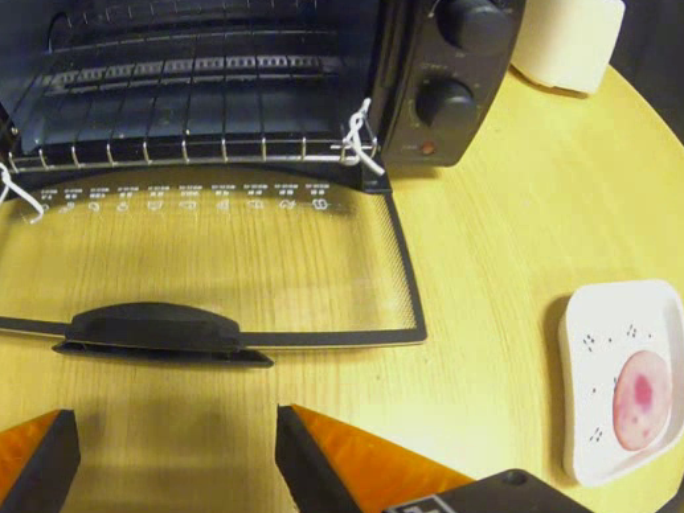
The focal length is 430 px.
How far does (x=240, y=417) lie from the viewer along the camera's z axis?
0.22 metres

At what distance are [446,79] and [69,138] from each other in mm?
257

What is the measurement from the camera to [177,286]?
0.819 ft

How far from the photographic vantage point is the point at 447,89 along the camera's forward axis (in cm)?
24.1

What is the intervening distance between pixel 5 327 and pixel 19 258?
3.55 inches

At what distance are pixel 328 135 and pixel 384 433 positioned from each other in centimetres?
19.5

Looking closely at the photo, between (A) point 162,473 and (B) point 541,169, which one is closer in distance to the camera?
(A) point 162,473

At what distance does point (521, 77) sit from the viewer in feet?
1.51

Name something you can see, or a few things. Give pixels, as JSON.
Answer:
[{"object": "toaster oven", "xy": [222, 45]}, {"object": "glass door", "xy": [183, 258]}, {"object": "white square plate", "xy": [599, 331]}, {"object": "wire rack", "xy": [183, 144]}]

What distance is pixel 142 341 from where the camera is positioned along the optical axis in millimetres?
190

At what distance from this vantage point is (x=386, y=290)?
27.7 cm

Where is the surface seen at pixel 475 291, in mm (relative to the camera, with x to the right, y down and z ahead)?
(93, 27, 287)

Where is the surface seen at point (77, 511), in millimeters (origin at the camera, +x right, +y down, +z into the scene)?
(-126, 167, 166)

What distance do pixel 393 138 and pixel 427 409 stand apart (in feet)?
0.64

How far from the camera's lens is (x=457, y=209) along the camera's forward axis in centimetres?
32.1

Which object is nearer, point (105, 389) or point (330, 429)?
point (330, 429)

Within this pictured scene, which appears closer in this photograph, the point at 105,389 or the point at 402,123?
the point at 105,389

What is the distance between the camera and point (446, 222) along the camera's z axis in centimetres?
31.3
